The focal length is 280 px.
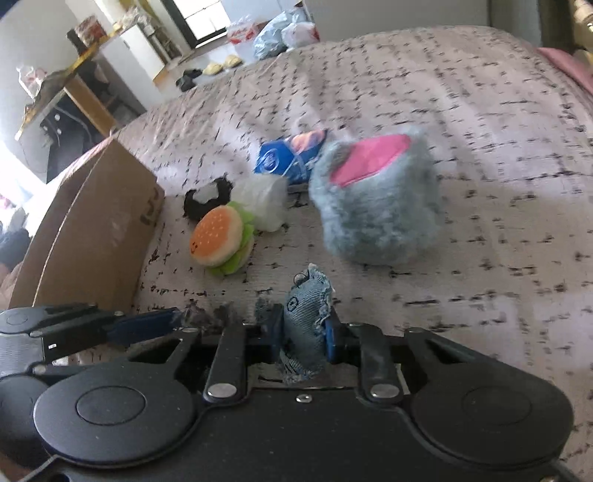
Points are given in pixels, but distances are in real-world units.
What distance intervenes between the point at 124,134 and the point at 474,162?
671 millimetres

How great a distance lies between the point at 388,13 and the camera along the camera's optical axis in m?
0.945

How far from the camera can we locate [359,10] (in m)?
0.953

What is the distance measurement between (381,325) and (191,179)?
27.3cm

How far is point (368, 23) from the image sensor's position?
39.81 inches

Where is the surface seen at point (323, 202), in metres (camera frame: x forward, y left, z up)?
(0.150, -0.011, 0.023)

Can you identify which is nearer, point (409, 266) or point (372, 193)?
point (372, 193)

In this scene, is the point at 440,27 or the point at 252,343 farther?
the point at 440,27

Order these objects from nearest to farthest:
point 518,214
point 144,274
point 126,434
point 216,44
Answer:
point 126,434 < point 518,214 < point 144,274 < point 216,44

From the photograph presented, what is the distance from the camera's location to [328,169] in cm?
15.1

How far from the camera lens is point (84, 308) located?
5.48 inches

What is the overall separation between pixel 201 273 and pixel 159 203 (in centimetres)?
13.1

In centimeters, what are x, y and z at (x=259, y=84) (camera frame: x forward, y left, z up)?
(38.2, 6.9, 25.3)

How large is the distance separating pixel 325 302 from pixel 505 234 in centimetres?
14.6

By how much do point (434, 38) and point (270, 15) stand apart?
2380 millimetres

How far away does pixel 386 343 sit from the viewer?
8.2 cm

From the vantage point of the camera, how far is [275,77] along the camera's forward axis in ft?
1.239

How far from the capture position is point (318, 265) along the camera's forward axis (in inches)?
7.60

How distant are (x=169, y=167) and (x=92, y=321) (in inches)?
10.55

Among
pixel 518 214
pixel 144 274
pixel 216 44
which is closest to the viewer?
pixel 518 214

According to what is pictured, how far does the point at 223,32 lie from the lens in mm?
2320

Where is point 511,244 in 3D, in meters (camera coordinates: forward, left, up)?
(0.158, -0.149, 0.000)

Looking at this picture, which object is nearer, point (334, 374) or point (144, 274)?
point (334, 374)
